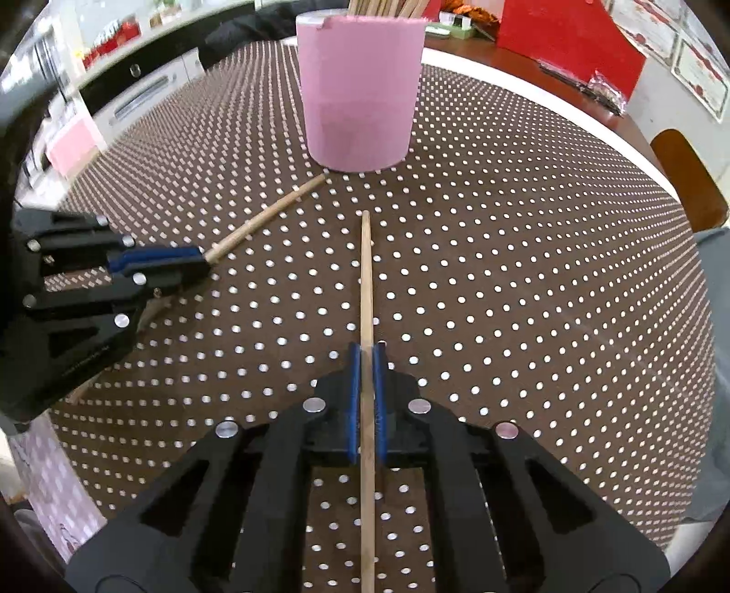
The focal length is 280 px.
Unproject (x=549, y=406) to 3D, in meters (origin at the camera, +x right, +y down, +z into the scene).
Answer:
(0.094, 0.065, 0.112)

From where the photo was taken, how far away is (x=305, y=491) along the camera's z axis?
0.169 ft

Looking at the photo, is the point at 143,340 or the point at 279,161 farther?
the point at 279,161

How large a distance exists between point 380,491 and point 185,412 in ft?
0.33

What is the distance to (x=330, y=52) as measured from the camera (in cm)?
11.5

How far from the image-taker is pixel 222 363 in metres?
0.12

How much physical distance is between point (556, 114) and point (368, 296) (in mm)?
371

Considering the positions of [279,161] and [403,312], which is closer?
[403,312]

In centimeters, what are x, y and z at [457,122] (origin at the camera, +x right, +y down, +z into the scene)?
(8.6, -15.0, 22.6)

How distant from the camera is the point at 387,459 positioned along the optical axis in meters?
0.06

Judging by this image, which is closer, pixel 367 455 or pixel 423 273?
pixel 367 455

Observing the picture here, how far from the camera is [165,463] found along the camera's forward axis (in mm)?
93

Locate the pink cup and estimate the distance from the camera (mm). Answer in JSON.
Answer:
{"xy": [361, 87], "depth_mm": 133}

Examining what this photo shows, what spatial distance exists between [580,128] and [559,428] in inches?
14.72

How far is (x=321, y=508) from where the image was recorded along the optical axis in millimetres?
92

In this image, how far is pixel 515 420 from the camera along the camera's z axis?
11.0cm

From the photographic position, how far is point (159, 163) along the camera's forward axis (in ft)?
0.67

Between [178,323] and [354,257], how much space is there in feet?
0.35
